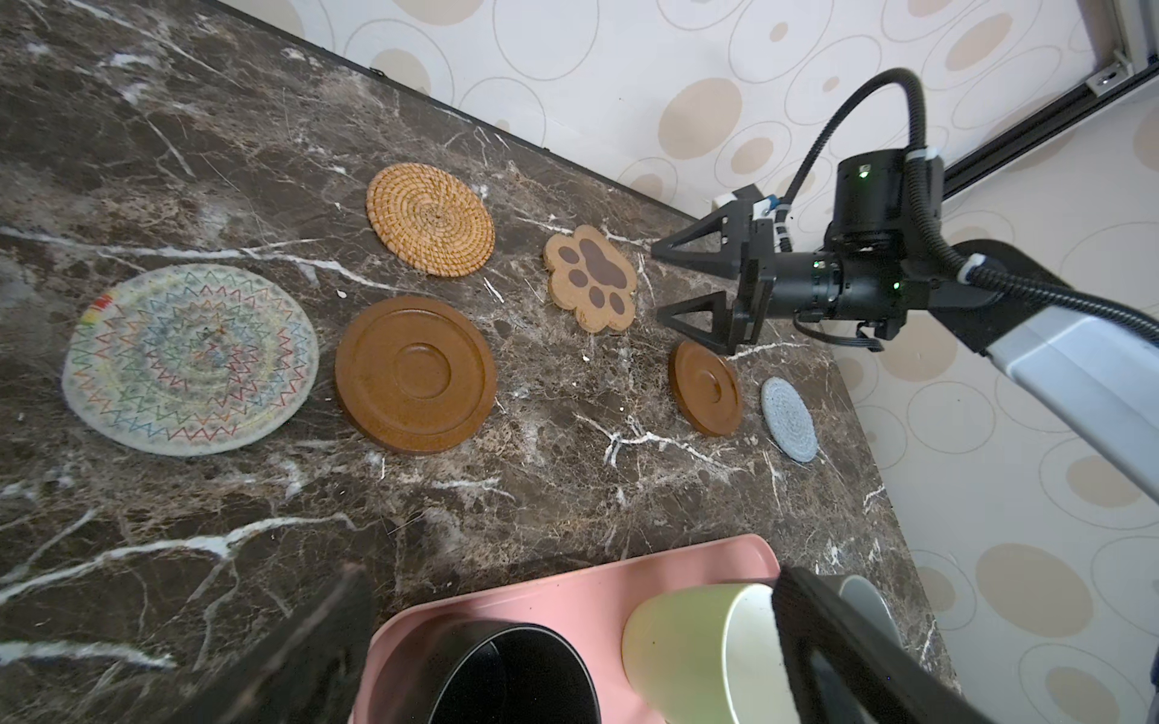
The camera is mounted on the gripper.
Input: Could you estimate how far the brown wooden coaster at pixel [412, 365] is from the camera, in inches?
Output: around 11.3 in
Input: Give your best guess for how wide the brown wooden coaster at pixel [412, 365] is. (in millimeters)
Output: around 106 mm
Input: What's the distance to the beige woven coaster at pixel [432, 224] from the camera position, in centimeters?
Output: around 34.4 cm
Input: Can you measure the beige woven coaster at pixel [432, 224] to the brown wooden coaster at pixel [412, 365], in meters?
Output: around 0.125 m
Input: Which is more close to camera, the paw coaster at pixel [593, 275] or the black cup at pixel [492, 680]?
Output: the black cup
